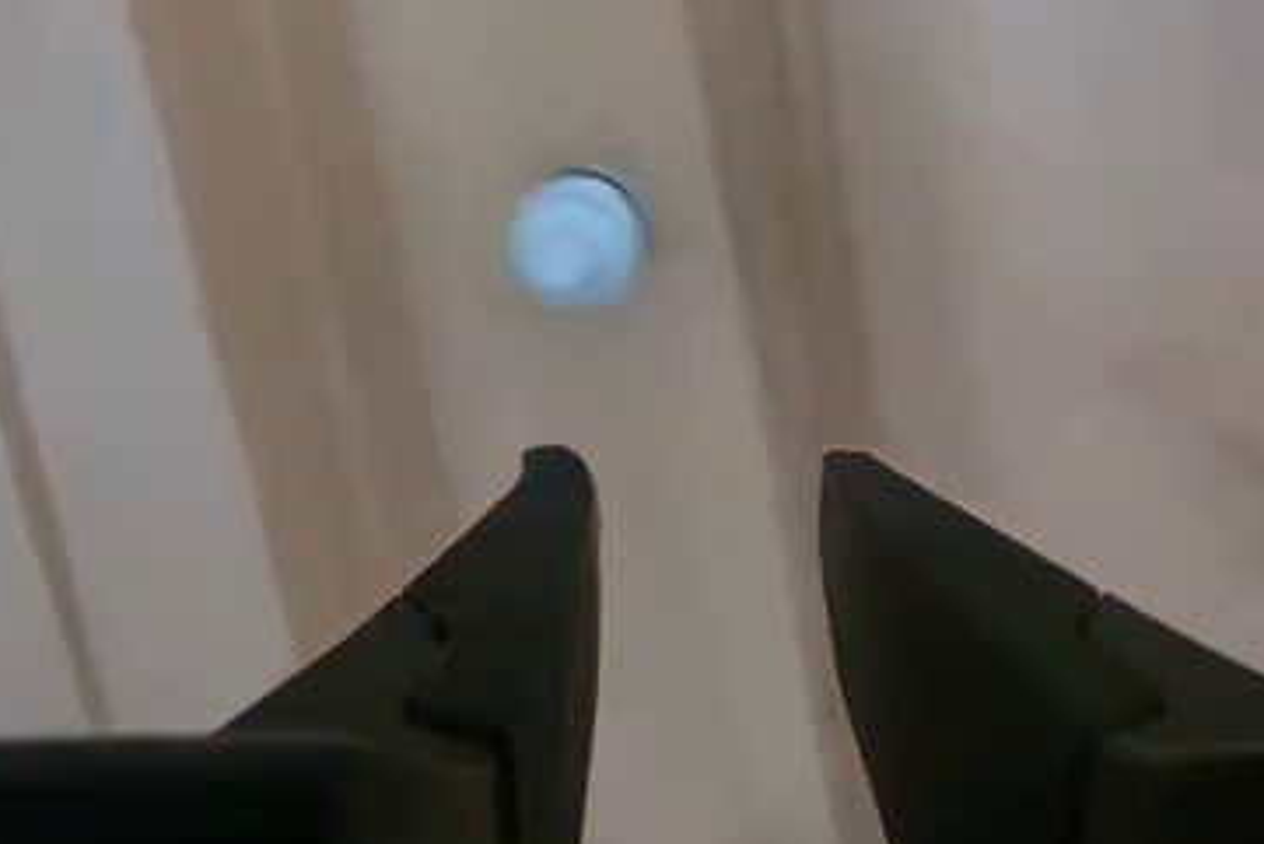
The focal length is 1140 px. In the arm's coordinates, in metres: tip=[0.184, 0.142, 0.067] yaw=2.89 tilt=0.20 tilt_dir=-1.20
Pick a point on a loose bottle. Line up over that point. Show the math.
Loose bottle: at (579, 243)
Where the gripper would land: (723, 312)
Gap right in the picture ≈ -0.019 m
Gap up in the picture ≈ 0.017 m
Picture right, in the arm's axes = (cos(yaw), sin(yaw)) = (cos(2.89), sin(2.89)) = (-0.969, 0.249)
Picture up, in the arm's axes = (-sin(yaw), cos(yaw)) = (-0.249, -0.969)
Move = gap right · picture right + gap up · picture up = -0.019 · (-0.969, 0.249) + 0.017 · (-0.249, -0.969) = (0.014, -0.021) m
Goal = tip + move = (0.184, 0.142) + (0.014, -0.021) = (0.198, 0.121) m
Distance to move = √(0.014² + (-0.021)²) = 0.025 m
Lined up before the move (within 0.02 m)? 0.025 ≥ 0.02, so no
